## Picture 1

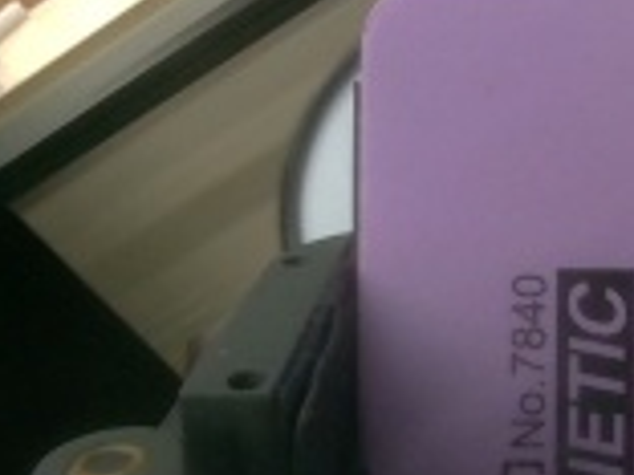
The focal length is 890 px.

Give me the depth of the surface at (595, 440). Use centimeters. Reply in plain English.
The depth is 8.3 cm.
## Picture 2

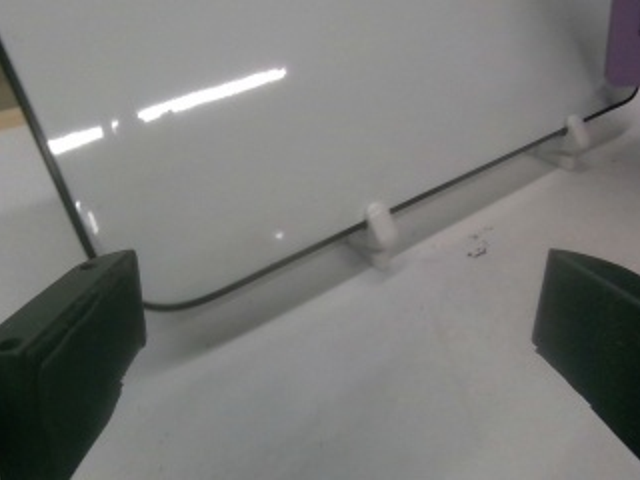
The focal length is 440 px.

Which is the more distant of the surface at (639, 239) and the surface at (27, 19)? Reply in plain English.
Looks like the surface at (639, 239).
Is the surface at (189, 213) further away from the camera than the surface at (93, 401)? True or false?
true
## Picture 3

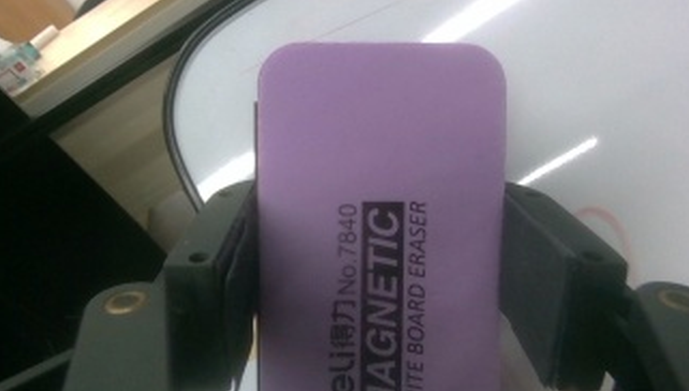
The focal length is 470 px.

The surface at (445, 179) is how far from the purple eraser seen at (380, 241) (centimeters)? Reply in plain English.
They're about 1.6 cm apart.
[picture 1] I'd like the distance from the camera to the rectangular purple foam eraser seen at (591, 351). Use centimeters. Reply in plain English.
About 8.2 cm from the camera.
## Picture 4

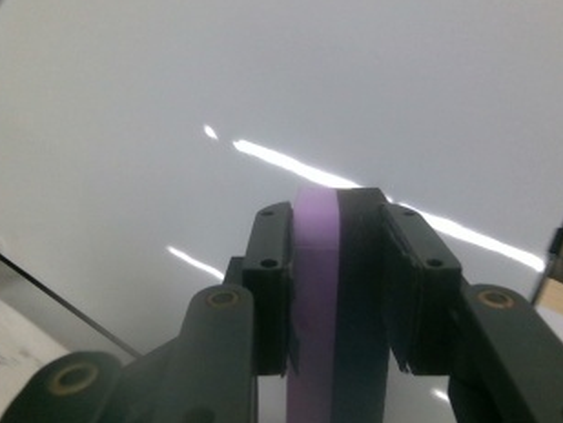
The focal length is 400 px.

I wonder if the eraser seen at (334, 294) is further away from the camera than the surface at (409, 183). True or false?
false
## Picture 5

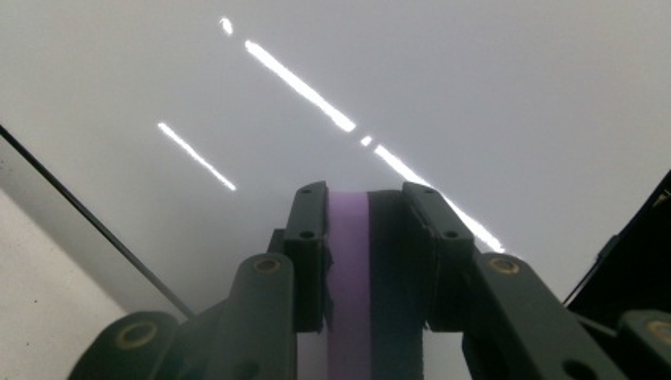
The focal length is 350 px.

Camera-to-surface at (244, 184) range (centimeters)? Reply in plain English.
Roughly 14.7 cm.
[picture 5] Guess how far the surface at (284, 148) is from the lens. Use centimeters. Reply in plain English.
Maybe 14.9 cm.
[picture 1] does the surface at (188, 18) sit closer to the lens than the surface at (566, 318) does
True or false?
false
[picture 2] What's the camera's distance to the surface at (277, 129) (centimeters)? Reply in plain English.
Its depth is about 19.6 cm.
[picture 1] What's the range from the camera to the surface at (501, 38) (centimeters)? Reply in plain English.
Roughly 8.3 cm from the viewpoint.
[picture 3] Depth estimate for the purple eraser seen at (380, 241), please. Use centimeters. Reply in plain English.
It's roughly 8.7 cm from the lens.
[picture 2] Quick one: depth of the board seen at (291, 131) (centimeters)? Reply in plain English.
19.9 cm from the camera.
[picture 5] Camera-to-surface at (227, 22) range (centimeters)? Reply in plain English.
Roughly 15.6 cm.
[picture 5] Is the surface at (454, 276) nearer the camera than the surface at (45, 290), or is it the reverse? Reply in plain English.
It looks like the surface at (454, 276) is nearer.
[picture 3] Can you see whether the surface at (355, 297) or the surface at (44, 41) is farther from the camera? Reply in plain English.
The surface at (44, 41) is further away.
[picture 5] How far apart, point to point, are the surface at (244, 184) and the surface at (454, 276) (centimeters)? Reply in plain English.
That's roughly 9.9 cm.
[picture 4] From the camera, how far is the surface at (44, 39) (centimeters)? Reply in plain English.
About 27.6 cm.
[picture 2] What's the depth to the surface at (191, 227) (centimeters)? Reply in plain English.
Roughly 17.6 cm from the viewpoint.
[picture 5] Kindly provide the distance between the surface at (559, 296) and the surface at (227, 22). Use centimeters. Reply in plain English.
About 19.0 cm apart.
